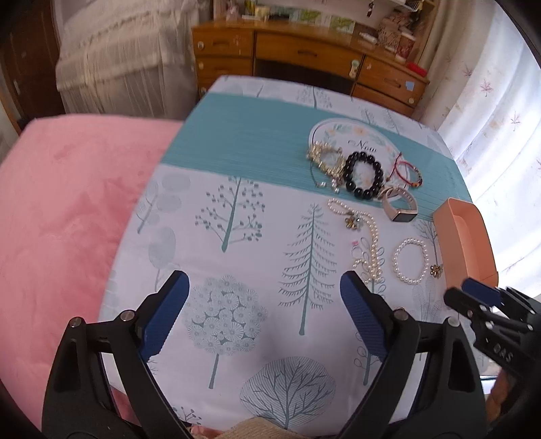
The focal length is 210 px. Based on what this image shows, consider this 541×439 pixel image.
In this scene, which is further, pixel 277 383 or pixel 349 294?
pixel 277 383

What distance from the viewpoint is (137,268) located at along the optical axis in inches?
8.34

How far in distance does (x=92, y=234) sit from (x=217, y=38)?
3.286 ft

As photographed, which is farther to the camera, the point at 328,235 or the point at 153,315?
the point at 328,235

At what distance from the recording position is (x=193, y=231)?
0.797ft

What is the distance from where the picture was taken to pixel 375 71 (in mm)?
692

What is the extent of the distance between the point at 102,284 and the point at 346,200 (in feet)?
1.567

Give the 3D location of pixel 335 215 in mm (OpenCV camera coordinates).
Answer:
(95, 5, 268)

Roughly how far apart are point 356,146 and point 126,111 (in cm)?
150.3

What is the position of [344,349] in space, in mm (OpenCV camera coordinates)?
(88, 154, 181)

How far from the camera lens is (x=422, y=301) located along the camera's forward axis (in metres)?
0.207

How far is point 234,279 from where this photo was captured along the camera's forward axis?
0.716 ft

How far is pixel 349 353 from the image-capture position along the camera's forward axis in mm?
179

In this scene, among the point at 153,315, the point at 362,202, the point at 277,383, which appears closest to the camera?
the point at 153,315

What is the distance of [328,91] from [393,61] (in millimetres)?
600

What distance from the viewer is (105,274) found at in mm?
319

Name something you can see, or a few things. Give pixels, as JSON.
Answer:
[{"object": "pink blanket", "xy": [61, 216]}]

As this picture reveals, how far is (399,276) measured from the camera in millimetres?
223
